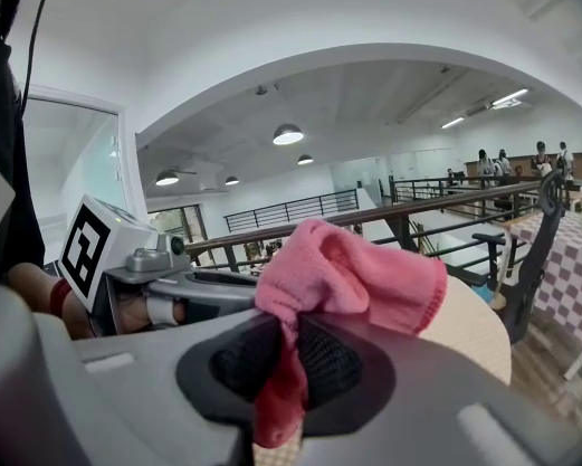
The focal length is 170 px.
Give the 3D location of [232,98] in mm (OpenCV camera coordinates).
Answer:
(-1367, -3132, 3191)

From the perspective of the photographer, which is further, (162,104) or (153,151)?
(153,151)

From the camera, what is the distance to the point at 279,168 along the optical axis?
22.311 feet

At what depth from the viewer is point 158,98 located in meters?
1.156

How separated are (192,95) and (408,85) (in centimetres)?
564.0

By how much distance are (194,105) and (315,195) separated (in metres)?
6.588

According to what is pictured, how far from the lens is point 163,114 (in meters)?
1.168

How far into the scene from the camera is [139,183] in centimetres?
131.6

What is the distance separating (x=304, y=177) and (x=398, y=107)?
471.5 cm

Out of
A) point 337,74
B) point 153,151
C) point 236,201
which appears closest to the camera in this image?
point 337,74

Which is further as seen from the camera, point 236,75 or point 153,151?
point 153,151

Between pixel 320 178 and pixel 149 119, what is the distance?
6.810 metres

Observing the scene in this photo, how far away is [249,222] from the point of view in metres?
7.981

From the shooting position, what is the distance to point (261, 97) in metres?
3.442

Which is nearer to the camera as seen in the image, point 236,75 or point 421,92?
point 236,75

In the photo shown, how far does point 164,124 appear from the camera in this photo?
4.291ft

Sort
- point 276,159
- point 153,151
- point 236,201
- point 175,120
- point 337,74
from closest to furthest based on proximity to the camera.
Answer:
point 175,120 < point 337,74 < point 153,151 < point 276,159 < point 236,201

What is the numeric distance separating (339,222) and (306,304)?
3.632ft

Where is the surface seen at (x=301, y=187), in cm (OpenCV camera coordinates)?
(45.5, -206.6, 743.5)

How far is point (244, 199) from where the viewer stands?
25.532 ft

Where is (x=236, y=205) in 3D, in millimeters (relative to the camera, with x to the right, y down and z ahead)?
(-2649, -1340, 7872)

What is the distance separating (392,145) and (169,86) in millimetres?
7920

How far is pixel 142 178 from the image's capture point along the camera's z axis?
3.695m
